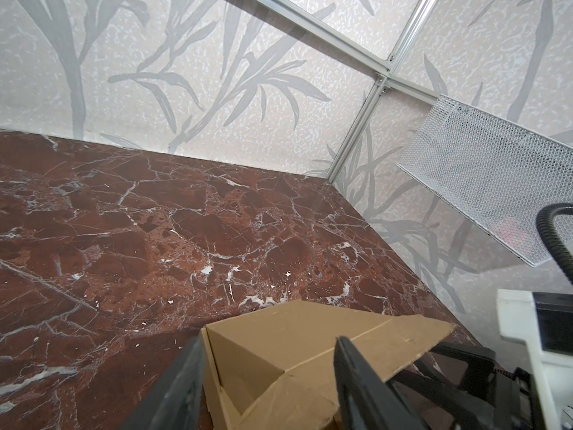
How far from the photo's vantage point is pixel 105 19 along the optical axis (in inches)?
17.58

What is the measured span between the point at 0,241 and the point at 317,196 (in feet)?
2.301

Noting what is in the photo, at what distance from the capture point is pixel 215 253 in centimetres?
43.2

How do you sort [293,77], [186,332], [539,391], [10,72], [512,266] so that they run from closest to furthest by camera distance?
[539,391] → [186,332] → [10,72] → [512,266] → [293,77]

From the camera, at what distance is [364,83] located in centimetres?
82.0

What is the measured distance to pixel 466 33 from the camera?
2.157 feet

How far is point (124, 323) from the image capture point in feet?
0.934

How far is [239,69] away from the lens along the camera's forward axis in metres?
0.616

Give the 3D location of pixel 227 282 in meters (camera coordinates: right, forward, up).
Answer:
(-0.099, 0.396, -0.105)

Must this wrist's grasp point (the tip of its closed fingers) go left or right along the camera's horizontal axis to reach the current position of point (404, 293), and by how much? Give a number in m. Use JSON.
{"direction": "right", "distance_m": 0.282}

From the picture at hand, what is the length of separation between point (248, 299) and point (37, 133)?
22.18 inches

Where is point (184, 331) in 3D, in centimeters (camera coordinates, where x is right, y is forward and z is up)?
(-13.5, 30.9, -14.4)

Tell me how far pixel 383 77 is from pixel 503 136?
40.4 cm

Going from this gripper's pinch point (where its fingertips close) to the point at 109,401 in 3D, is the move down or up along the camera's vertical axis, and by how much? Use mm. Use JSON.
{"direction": "down", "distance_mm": 124}

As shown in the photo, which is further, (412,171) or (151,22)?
(412,171)

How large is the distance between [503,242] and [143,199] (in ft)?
2.319

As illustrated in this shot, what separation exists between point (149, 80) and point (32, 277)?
0.447 m

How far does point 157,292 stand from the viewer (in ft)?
1.087

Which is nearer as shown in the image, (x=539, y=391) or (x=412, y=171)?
(x=539, y=391)

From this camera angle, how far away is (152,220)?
0.424 m

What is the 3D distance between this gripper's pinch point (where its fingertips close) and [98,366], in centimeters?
26.5

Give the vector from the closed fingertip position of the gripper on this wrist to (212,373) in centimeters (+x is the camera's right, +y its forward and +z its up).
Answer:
(-6.5, 13.6, -9.4)

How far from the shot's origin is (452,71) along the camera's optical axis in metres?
0.681

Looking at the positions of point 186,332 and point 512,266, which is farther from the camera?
point 512,266

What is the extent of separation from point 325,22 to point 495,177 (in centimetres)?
53.1

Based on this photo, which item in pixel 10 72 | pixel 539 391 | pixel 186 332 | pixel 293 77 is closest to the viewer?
pixel 539 391

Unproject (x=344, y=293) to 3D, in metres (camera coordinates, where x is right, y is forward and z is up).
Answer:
(0.116, 0.500, -0.148)
